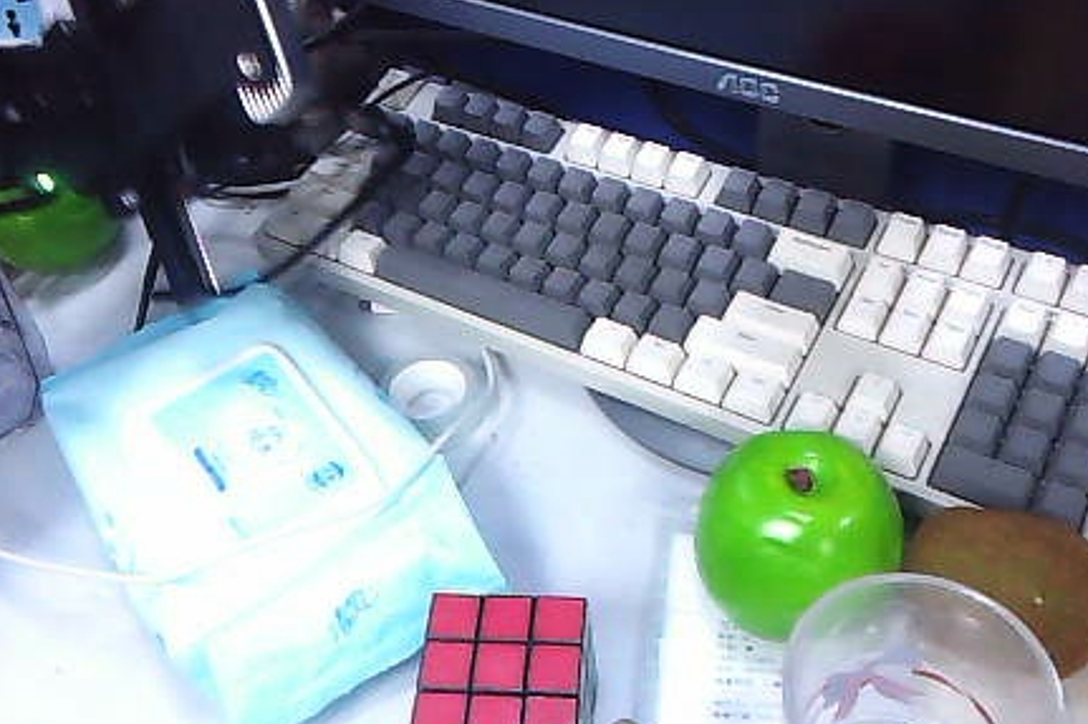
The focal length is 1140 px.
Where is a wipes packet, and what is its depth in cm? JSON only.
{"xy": [241, 457], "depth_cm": 48.6}
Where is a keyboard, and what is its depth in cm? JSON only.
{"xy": [738, 303], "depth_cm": 52.2}
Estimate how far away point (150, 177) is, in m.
0.472
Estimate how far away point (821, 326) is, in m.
0.512
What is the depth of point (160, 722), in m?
0.455
